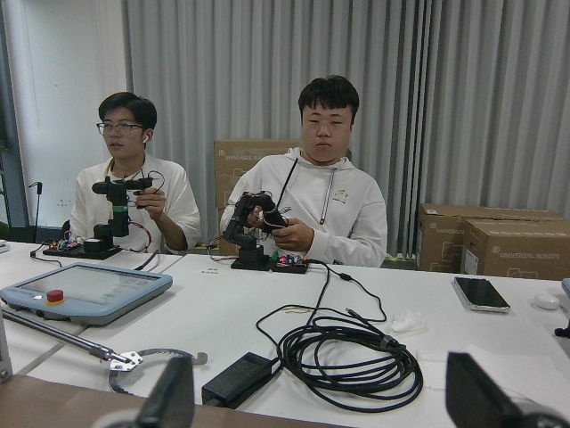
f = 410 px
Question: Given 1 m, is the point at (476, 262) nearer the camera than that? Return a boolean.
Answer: false

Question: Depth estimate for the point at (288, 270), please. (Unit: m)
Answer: 1.06

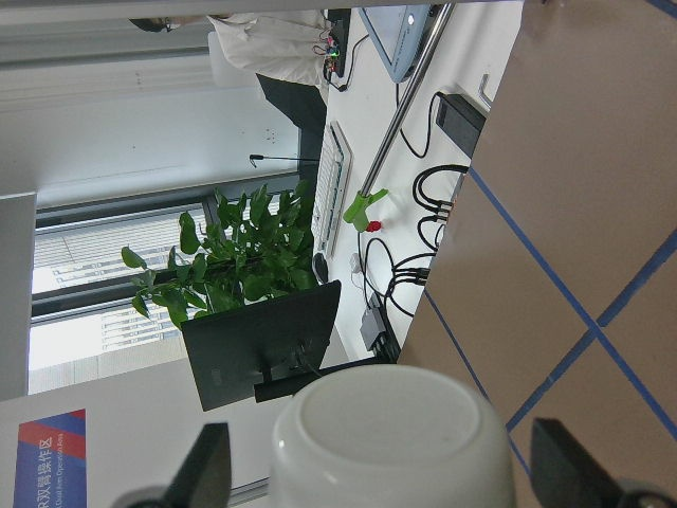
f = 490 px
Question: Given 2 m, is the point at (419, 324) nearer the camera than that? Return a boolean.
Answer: true

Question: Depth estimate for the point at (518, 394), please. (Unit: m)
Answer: 0.59

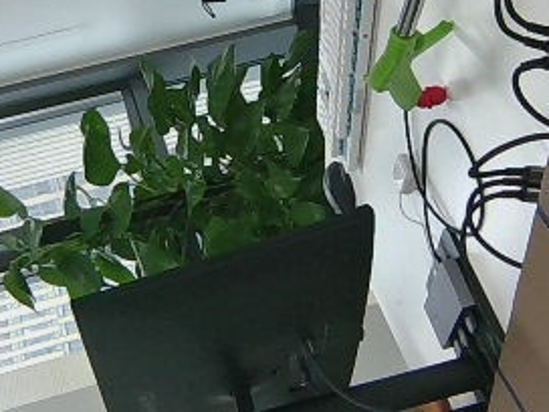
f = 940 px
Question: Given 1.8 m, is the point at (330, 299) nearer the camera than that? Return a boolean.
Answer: true

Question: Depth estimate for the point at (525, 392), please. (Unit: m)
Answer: 0.87

